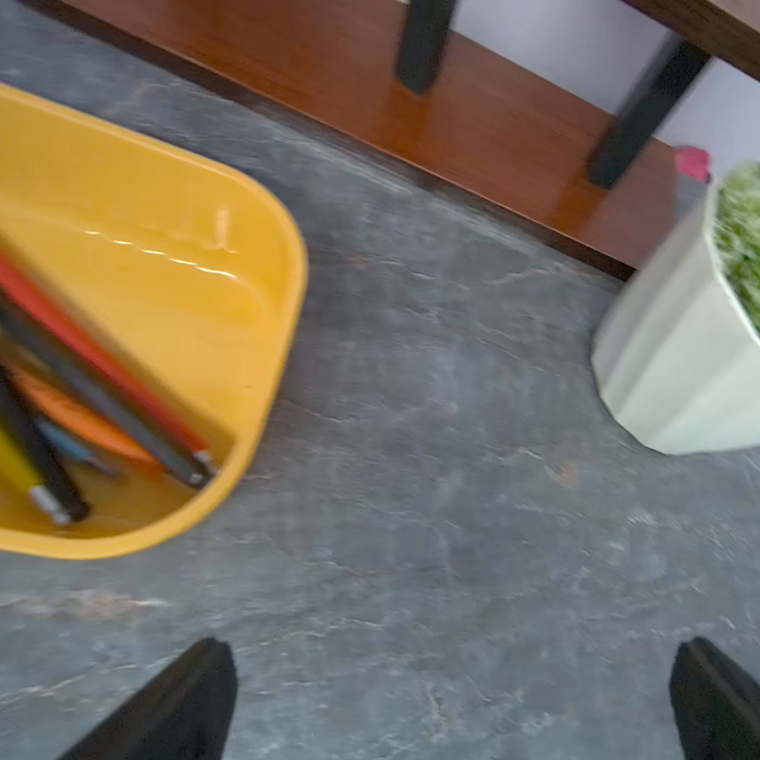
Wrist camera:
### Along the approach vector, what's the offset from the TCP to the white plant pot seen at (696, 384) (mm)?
156

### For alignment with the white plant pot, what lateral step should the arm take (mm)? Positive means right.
+127

